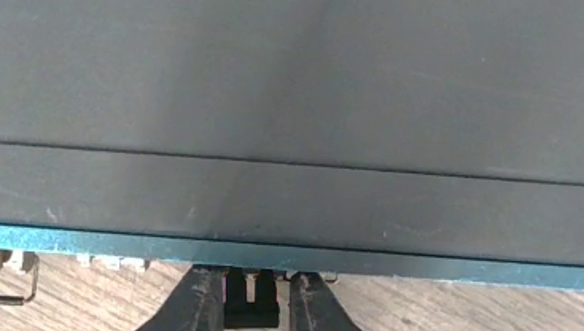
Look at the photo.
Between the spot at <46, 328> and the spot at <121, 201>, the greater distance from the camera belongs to the spot at <46, 328>.
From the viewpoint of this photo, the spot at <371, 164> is 12.9 cm away.
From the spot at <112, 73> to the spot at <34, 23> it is 1.7 cm.
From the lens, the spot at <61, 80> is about 12.6 cm away.
